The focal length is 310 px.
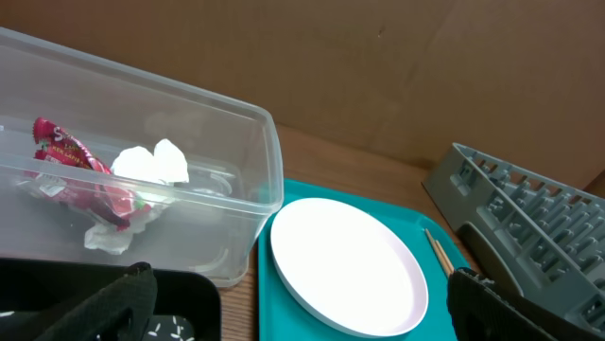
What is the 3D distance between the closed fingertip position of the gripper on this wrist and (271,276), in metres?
0.218

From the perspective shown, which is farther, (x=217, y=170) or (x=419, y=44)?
(x=419, y=44)

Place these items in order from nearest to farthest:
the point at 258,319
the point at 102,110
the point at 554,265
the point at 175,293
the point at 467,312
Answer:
the point at 467,312 < the point at 175,293 < the point at 258,319 < the point at 102,110 < the point at 554,265

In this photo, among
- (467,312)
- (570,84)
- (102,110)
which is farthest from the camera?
(570,84)

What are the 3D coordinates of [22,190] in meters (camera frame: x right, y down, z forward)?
(-0.169, 0.012, 0.182)

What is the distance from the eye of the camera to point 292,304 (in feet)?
0.932

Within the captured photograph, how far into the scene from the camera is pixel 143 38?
0.499m

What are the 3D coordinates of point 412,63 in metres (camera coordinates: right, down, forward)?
(0.207, -0.204, 0.581)

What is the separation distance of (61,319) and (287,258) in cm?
26.3

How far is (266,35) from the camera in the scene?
1.705ft

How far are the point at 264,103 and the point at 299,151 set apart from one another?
0.389ft

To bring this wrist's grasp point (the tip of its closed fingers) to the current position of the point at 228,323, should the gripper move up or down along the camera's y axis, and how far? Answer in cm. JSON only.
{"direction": "down", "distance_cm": 8.9}

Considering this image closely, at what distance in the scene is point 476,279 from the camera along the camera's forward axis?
82mm

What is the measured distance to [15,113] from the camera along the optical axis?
1.041ft

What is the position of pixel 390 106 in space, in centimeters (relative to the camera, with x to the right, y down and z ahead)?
(17.8, -13.2, 62.5)

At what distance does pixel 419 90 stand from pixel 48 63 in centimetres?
57.8

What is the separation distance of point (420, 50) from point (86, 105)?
1.752 feet

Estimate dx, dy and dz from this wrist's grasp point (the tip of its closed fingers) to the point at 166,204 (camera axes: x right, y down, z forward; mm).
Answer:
(-90, -12, 110)

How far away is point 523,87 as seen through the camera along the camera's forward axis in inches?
25.16

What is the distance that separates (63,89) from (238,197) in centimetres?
21.2

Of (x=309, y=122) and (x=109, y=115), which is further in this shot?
(x=309, y=122)

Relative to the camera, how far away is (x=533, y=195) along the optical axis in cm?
63.0

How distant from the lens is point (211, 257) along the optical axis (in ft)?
0.817

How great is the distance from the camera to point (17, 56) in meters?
0.290

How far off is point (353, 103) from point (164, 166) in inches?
15.81

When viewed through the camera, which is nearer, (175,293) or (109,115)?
(175,293)

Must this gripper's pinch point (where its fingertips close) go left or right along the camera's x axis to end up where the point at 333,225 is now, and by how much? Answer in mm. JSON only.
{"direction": "right", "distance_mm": 39}
